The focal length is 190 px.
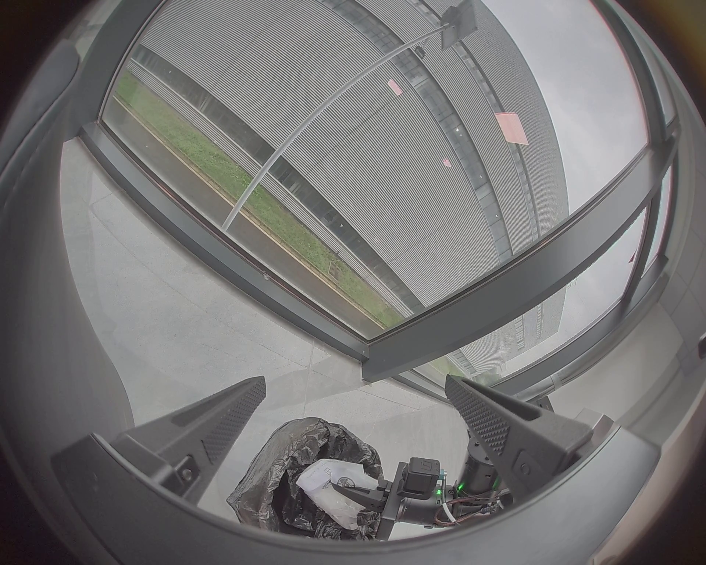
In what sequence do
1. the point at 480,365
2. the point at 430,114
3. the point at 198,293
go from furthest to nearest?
the point at 480,365, the point at 198,293, the point at 430,114

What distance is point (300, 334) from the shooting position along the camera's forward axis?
2.025 ft

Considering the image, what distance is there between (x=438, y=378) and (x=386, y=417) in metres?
0.61

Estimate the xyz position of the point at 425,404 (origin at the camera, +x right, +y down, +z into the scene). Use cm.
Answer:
(45.6, 75.9, 103.7)

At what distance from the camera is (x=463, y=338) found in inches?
21.91

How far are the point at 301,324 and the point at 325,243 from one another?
0.920 feet

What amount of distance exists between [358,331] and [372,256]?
1.184 feet

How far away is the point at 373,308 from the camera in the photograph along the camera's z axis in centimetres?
69.9

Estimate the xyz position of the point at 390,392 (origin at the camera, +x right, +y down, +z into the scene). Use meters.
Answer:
(0.181, 0.522, 0.831)

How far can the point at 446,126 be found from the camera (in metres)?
0.34

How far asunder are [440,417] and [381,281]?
3.882 feet

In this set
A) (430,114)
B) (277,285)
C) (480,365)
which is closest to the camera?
(430,114)

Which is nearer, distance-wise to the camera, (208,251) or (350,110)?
(350,110)

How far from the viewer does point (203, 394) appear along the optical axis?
11.78 inches

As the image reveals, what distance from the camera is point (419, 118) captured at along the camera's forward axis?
1.091 feet

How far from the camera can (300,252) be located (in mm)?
546

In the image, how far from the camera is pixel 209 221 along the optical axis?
0.47 m

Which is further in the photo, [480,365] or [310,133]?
[480,365]

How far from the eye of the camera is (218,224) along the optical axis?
0.47m

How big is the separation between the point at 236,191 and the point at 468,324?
798mm

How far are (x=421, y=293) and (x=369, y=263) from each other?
0.23m

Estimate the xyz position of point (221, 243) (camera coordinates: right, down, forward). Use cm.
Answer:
(-38.3, -11.7, 48.3)

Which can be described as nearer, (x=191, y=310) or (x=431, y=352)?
(x=191, y=310)
